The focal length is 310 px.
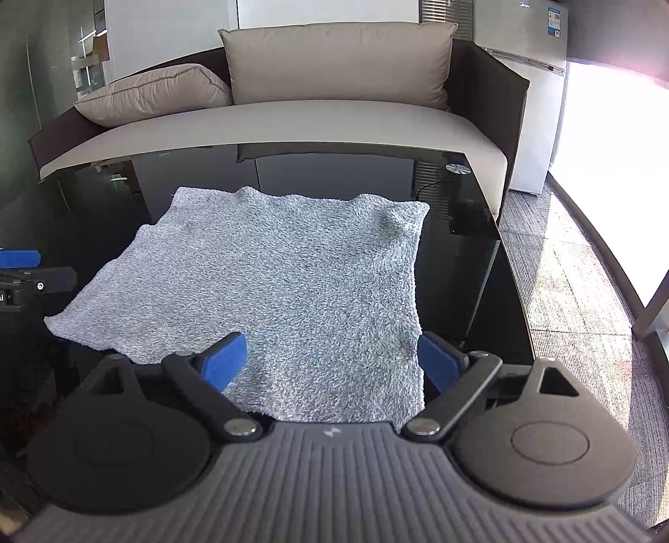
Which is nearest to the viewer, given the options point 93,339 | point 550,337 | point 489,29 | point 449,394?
point 449,394

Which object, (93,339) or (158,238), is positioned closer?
(93,339)

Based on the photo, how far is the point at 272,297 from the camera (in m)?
0.214

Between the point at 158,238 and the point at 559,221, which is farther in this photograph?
the point at 559,221

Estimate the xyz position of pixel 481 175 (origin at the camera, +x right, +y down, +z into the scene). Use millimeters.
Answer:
(347, -213, 649)

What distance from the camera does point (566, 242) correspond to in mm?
1025

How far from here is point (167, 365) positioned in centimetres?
8.1

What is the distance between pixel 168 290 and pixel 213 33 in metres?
1.668

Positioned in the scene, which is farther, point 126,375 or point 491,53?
point 491,53

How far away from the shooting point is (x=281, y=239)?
0.863 ft

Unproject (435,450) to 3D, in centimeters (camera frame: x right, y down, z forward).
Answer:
(1.9, 3.5, 4.9)

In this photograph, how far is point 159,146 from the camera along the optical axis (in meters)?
0.713

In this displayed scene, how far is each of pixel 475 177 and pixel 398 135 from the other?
32.9 cm

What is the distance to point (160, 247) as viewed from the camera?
0.857 feet

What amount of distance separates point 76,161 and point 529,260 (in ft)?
5.554

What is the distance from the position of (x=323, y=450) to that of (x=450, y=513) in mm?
26

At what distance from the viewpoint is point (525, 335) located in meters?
0.190

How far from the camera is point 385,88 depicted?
101.1 centimetres

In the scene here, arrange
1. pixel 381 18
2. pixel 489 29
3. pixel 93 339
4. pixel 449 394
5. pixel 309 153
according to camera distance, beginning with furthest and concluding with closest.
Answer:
pixel 381 18, pixel 489 29, pixel 309 153, pixel 93 339, pixel 449 394

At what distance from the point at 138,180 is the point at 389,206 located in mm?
458

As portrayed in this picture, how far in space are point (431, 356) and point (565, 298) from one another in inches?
39.61

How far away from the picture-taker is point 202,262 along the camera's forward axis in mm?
246

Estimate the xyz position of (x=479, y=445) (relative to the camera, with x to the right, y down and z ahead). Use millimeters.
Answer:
(28, 35, 47)
